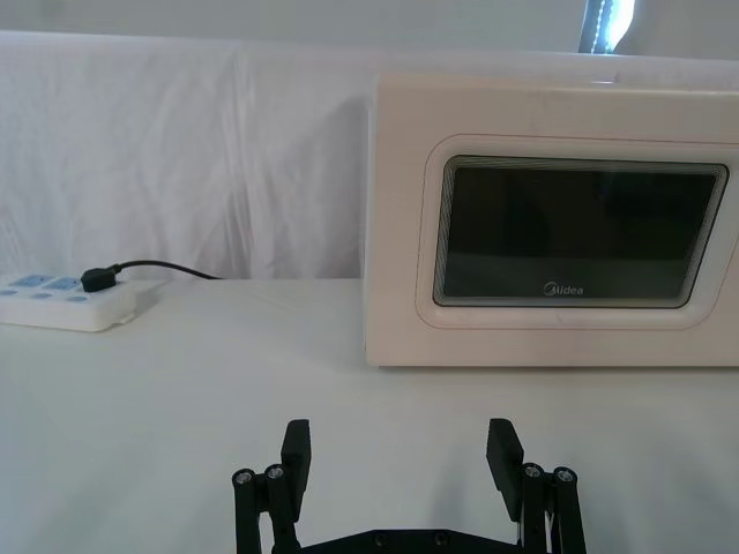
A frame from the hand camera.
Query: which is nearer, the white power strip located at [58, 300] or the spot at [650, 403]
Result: the spot at [650, 403]
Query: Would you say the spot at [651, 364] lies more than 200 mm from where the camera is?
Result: yes
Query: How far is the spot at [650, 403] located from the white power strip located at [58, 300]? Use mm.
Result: roughly 578 mm
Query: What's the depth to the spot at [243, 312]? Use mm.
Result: roughly 536 mm
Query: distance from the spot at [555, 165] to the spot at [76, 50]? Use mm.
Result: roughly 592 mm
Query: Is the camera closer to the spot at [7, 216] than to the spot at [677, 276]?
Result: no
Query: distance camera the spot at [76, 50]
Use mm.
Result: roughly 570 mm
